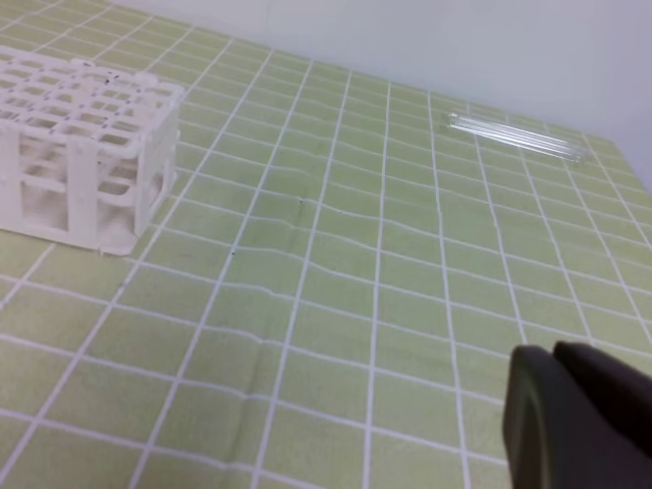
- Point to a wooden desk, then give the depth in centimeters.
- not in view
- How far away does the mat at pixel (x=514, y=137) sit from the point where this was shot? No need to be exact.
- 70cm
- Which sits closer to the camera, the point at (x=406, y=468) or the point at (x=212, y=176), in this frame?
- the point at (x=406, y=468)
